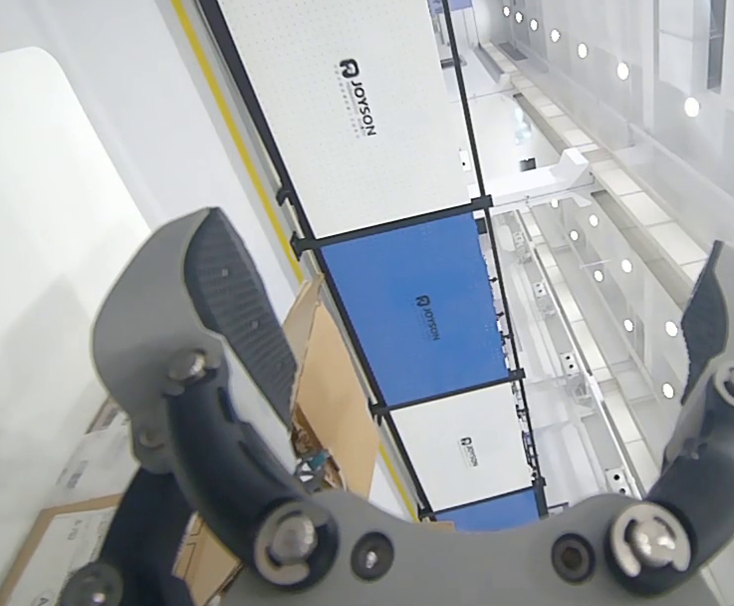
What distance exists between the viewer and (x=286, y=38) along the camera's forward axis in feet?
7.797

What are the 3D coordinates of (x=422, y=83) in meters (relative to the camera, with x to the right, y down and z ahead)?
(0.280, -1.184, 2.443)

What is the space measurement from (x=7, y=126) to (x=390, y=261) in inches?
107.40

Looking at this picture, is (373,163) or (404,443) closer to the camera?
(373,163)

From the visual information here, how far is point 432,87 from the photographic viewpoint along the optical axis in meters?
2.450

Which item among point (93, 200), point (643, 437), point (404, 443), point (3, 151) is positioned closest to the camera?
point (3, 151)

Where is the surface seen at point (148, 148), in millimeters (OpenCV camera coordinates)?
(-825, -587, 1906)

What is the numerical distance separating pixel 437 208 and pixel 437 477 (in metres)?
2.645

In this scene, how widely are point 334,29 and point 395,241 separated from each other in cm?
129.9

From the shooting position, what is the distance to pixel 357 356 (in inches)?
144.24

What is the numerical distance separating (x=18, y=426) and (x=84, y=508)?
0.281 ft

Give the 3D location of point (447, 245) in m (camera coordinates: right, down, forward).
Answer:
(0.514, -0.362, 3.050)

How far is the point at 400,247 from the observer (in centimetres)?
308.4

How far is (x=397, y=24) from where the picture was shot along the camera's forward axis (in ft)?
7.459

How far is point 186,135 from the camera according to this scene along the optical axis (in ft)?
7.111

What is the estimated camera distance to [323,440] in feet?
1.955

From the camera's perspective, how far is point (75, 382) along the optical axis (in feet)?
1.677

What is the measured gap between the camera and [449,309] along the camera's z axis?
3.364 metres

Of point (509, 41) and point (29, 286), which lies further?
point (509, 41)

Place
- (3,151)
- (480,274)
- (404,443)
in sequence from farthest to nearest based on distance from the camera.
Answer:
(404,443)
(480,274)
(3,151)

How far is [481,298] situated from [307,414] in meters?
2.862

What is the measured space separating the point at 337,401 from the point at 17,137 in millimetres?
431

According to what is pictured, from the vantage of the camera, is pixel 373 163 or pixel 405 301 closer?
pixel 373 163
